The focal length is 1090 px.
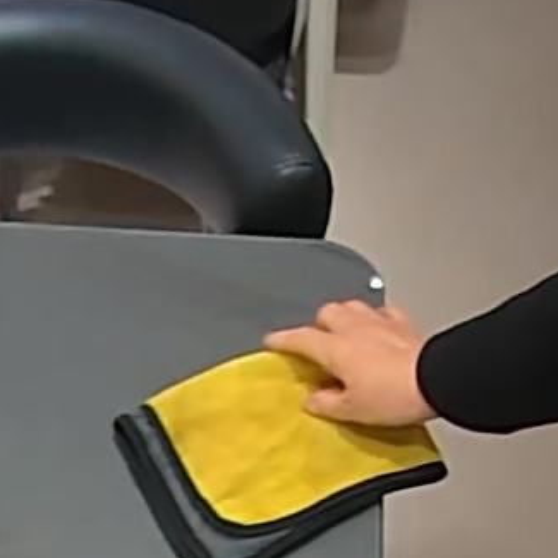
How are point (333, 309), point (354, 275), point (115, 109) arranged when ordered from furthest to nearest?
point (115, 109) > point (354, 275) > point (333, 309)

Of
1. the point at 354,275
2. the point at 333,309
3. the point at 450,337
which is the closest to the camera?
the point at 450,337

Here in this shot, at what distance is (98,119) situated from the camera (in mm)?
998

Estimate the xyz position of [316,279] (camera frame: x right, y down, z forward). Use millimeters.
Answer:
(29, 0, 830)

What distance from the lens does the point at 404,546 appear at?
1154 millimetres

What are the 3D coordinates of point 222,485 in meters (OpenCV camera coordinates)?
(-0.036, 0.129, 0.691)

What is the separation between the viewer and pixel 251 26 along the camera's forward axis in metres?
1.46

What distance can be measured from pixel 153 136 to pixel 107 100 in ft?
0.17

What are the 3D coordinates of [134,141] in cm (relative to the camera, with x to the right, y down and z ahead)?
(-13.4, -12.8, 100.7)

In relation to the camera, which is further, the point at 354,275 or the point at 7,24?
the point at 7,24

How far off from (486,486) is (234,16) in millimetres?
689

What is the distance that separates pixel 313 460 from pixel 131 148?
0.42 metres

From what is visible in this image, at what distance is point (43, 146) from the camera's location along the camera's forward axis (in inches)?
40.23

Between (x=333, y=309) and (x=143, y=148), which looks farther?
(x=143, y=148)

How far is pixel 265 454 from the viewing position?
711mm

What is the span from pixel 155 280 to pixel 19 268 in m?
0.10

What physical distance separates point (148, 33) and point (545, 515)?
645 millimetres

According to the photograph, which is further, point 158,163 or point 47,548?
point 158,163

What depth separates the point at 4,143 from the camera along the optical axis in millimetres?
1010

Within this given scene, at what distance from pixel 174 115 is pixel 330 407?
37.5 cm

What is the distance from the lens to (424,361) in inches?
26.27

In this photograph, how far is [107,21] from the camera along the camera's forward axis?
995 mm

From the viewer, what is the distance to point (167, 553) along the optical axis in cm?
68.5
